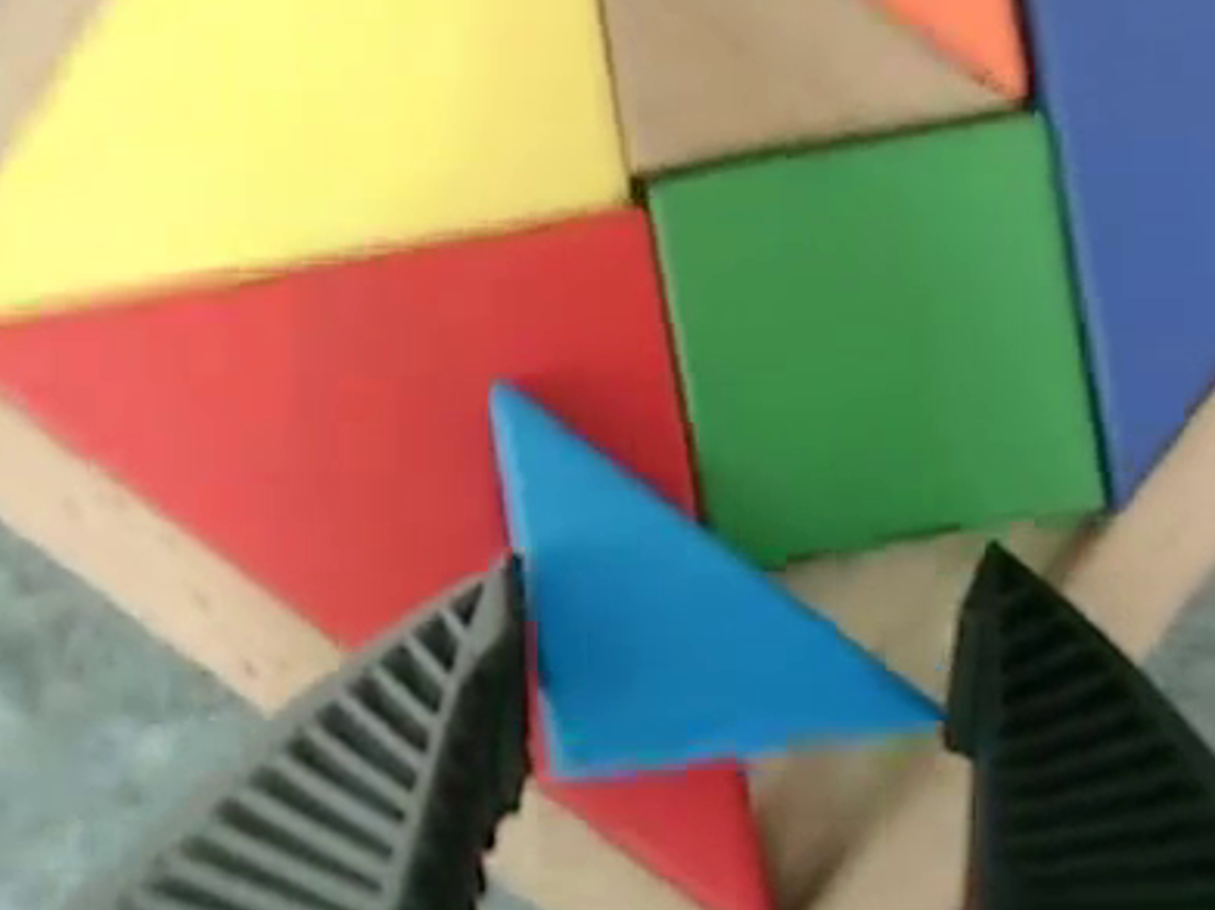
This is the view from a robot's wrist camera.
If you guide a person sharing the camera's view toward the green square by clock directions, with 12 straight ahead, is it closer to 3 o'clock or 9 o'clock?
3 o'clock
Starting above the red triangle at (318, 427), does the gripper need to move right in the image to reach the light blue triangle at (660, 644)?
Yes
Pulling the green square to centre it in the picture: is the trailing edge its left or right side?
Right
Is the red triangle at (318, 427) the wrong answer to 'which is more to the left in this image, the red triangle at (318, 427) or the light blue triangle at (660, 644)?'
No
